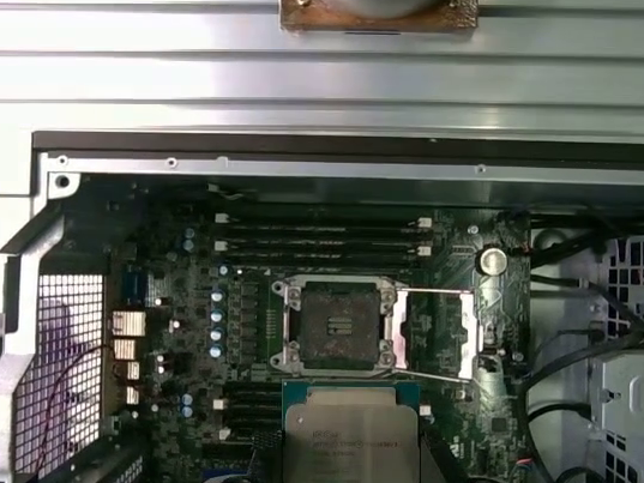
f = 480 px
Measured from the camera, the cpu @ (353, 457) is 147 mm away.
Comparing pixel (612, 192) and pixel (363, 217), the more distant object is pixel (363, 217).
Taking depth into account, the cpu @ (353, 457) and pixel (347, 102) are 302 mm apart.
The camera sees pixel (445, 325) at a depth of 356 mm.
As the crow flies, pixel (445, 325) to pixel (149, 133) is 248 mm.
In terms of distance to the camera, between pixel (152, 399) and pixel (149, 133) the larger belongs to pixel (152, 399).
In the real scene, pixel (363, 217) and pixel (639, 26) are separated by 277 mm, point to point.
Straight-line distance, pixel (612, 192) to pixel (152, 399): 332 mm.
